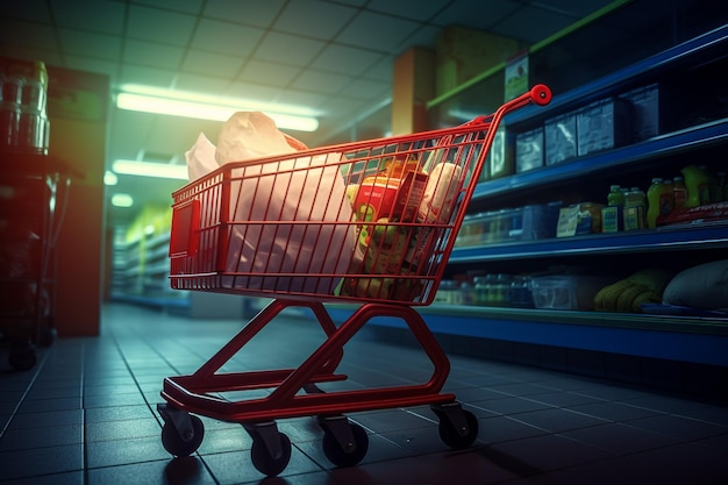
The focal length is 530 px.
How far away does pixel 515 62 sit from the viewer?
137 inches

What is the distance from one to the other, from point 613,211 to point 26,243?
3.61 metres

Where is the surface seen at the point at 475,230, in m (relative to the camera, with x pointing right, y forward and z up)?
(0.83, 3.92, 0.09)

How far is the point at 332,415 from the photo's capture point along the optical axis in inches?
51.7

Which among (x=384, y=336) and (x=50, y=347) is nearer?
(x=50, y=347)

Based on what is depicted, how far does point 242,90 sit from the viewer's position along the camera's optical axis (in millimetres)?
6391

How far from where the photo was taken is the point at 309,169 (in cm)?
135

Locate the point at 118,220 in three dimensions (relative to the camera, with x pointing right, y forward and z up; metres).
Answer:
(-8.82, 18.86, 0.79)

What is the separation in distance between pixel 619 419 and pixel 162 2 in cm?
451

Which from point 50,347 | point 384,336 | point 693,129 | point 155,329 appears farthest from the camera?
point 155,329

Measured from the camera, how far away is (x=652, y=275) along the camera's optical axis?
8.49 feet

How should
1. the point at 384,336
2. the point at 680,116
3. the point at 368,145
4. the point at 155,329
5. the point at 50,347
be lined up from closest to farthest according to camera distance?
the point at 368,145 → the point at 680,116 → the point at 50,347 → the point at 384,336 → the point at 155,329

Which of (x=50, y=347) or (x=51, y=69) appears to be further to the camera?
(x=51, y=69)

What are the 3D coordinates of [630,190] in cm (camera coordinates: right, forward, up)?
(139, 274, 27)

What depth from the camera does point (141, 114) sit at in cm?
720

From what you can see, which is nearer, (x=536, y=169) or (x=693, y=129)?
(x=693, y=129)

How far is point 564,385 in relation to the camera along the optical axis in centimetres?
254

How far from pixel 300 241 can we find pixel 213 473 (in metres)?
0.61

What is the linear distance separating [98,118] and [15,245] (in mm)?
2117

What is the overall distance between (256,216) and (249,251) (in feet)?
0.31

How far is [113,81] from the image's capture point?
6.11 m

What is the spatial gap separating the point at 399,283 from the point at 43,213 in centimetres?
292

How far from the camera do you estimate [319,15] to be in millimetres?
4664
